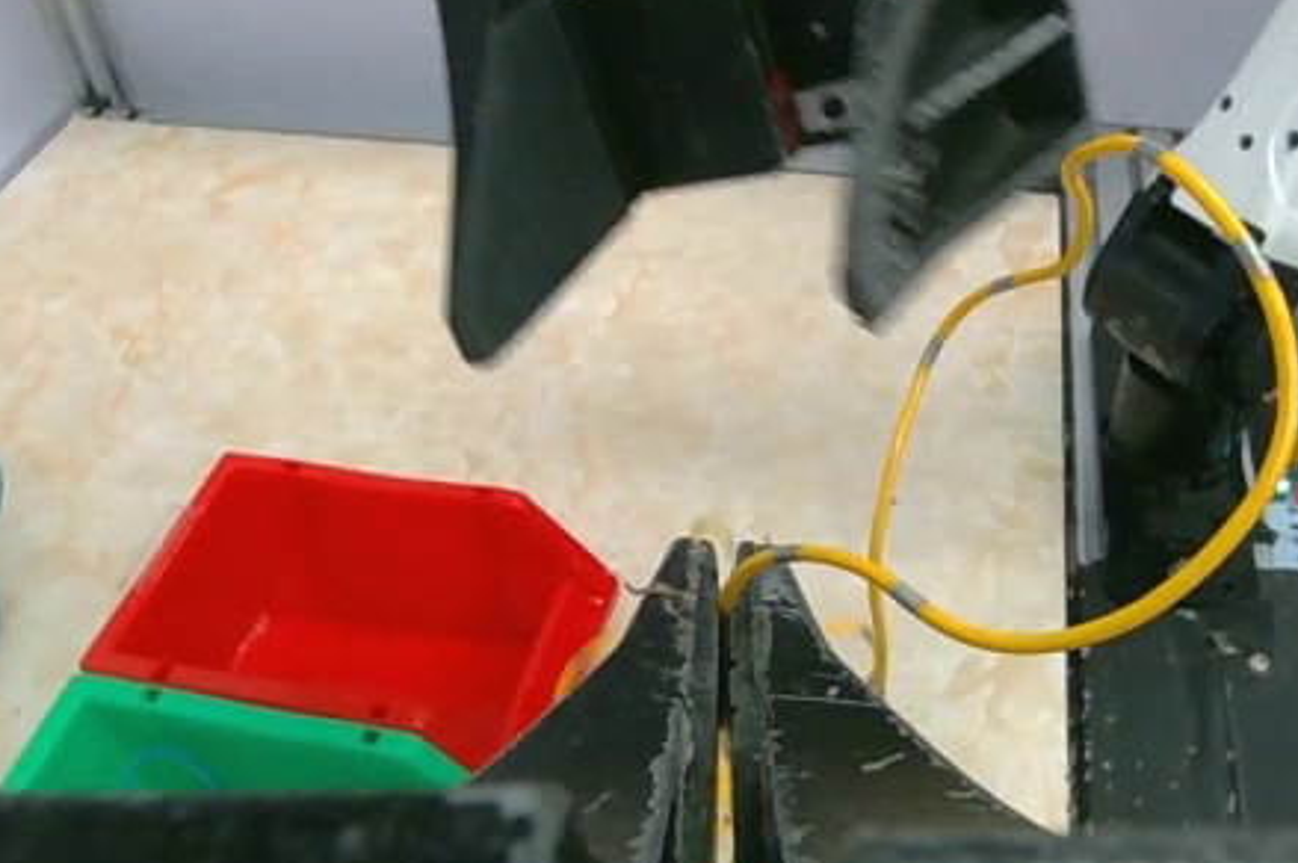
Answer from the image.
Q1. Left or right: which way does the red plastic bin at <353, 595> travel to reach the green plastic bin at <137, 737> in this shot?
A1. left

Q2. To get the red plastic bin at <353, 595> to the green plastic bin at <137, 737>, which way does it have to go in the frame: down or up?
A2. down

